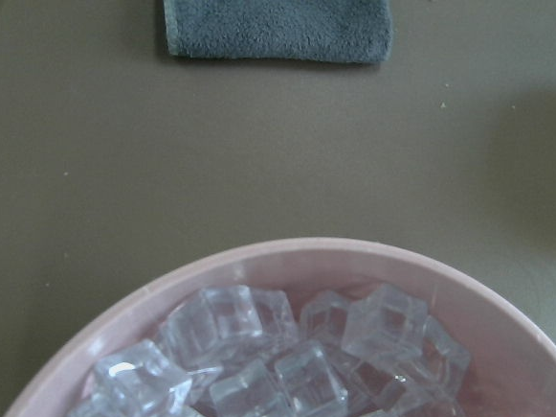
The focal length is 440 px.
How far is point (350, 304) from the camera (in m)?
0.17
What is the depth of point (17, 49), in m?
0.22
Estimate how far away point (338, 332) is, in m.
0.17
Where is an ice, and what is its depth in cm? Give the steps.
Pixel: (318, 395)
Endpoints: (289, 396), (334, 375)
Span in the image = √((334 - 289)² + (396 - 375)²) = 50 px
True span ≈ 1.9 cm
Depth = focal length × true span / span in the image = 440 × 1.9 / 50 = 16.7 cm
